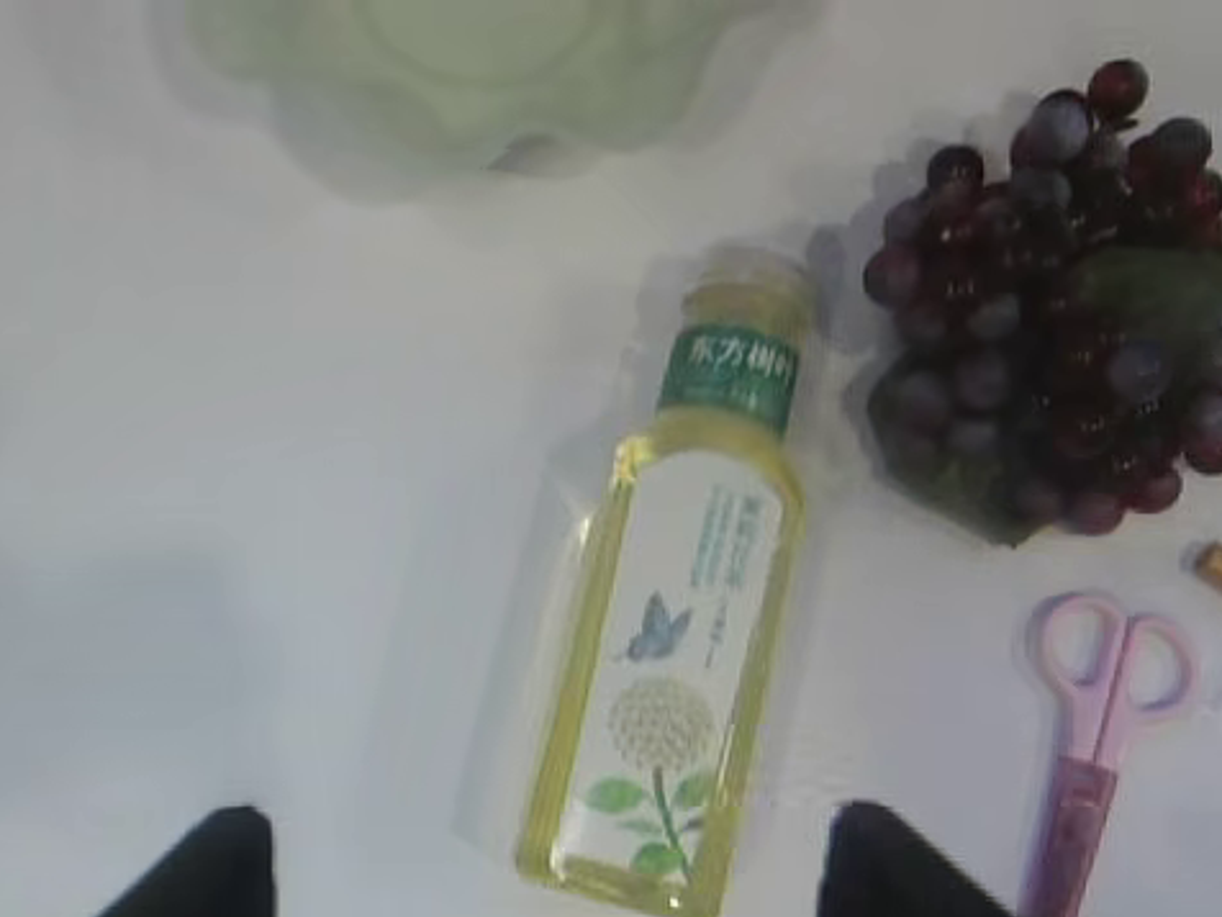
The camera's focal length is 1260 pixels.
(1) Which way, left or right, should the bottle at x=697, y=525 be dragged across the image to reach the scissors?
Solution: Right.
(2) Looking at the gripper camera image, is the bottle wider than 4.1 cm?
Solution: Yes.
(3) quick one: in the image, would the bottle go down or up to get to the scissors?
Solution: Down.
